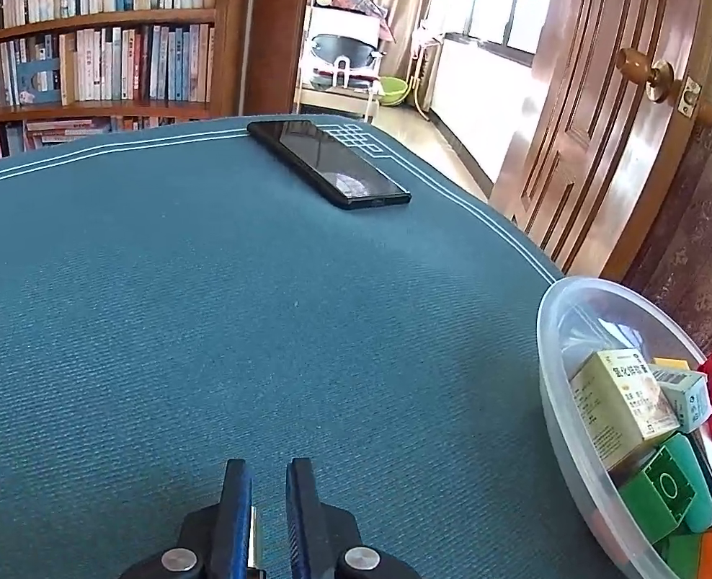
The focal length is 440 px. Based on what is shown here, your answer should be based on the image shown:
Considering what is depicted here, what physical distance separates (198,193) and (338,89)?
2.91 m

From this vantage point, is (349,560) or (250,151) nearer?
(349,560)

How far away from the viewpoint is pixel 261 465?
155 millimetres

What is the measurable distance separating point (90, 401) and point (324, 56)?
9.798 ft

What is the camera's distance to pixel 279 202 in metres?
0.31

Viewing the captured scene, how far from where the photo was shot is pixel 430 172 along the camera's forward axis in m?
0.44

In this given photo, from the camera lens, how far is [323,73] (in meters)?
2.79

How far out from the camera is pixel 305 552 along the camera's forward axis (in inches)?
2.90

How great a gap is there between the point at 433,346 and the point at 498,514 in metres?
0.09

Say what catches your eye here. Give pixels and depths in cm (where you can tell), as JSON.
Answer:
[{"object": "blue mat", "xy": [55, 347], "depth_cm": 16.7}, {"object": "black phone", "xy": [328, 164], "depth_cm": 37.2}, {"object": "clear plastic bowl", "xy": [555, 340]}, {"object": "silver cap", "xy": [254, 541]}]

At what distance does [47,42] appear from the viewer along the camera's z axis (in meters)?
0.84

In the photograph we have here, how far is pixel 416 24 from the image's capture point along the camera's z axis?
13.341ft

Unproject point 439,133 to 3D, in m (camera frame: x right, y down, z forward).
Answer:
(0.813, -1.440, 3.870)

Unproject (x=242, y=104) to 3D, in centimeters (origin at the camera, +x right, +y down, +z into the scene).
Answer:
(-29.5, -53.5, 116.0)

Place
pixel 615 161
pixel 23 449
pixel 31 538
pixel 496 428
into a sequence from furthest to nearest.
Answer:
pixel 615 161 → pixel 496 428 → pixel 23 449 → pixel 31 538

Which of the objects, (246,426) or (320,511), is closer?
(320,511)

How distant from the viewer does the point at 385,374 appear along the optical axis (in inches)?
8.20

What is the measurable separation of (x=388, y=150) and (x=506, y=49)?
3012mm
